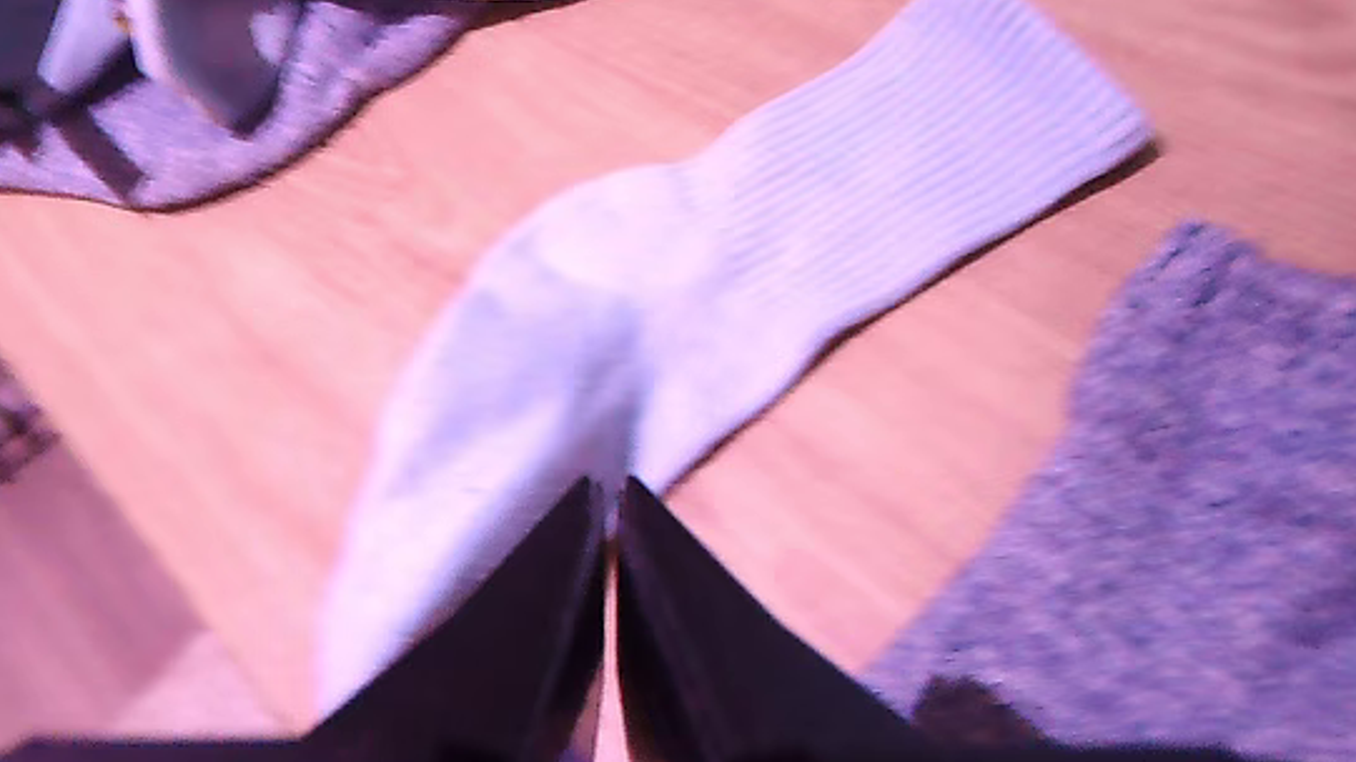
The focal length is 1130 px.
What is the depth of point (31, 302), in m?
0.340
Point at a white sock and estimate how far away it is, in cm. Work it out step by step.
Pixel: (665, 294)
Edges: (352, 527), (1051, 27)
Span in pixels = sqrt((1051 - 352)^2 + (527 - 27)^2) = 859 px
Actual span ≈ 19.9 cm
Distance from the camera = focal length * actual span / span in pixels = 1130 * 19.9 / 859 = 26.2 cm
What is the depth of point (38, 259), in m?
0.349
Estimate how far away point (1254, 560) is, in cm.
20.4
